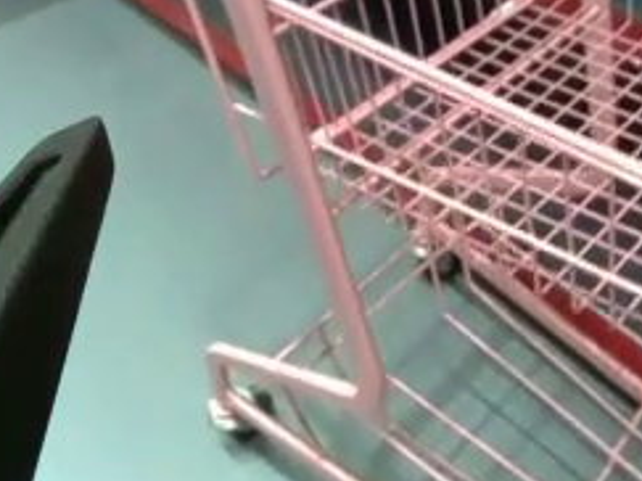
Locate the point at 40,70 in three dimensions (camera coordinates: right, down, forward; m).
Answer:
(-0.518, -0.320, 1.634)

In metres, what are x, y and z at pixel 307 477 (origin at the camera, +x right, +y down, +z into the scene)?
(-0.012, 0.282, 1.055)

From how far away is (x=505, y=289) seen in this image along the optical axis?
115.4 cm

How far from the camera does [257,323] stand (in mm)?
1208

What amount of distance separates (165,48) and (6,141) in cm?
33.0

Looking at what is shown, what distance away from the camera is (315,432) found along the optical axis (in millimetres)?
1091

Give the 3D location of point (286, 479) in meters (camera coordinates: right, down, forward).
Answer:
(-0.038, 0.284, 1.055)

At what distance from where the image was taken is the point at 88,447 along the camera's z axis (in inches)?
43.74

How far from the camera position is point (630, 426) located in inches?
40.23

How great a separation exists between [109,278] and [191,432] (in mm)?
297

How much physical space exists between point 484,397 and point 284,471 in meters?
0.264

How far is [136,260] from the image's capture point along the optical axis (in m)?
1.307

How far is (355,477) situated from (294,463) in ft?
0.448

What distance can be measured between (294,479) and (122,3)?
1.085 meters

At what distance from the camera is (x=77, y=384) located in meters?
1.178

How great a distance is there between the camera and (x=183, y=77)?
1.569 meters

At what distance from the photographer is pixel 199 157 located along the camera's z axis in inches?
56.46

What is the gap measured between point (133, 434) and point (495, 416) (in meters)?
0.454
